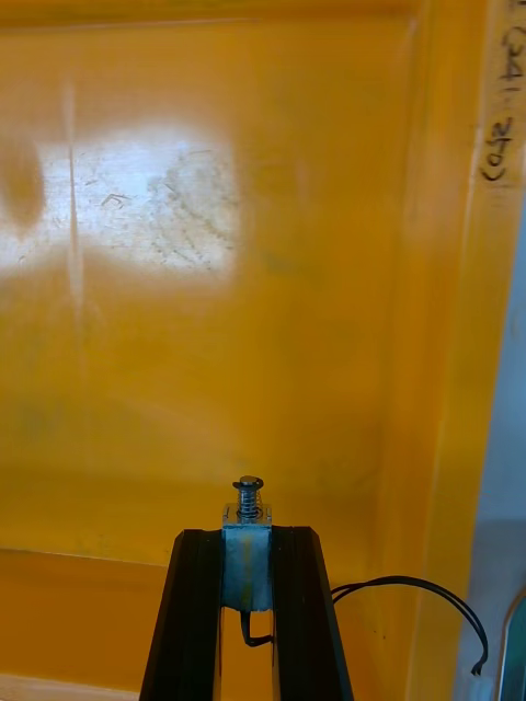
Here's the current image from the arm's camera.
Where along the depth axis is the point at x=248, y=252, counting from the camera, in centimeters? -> Estimated at 19.6 cm.
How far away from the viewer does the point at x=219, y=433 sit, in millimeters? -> Its depth is about 217 mm.
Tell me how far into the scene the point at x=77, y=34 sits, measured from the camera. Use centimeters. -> Close to 18.5 cm.
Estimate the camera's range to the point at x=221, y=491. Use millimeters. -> 224 mm or so.
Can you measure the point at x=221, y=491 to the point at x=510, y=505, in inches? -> The distance is about 5.6 in.
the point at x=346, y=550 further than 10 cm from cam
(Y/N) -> Y
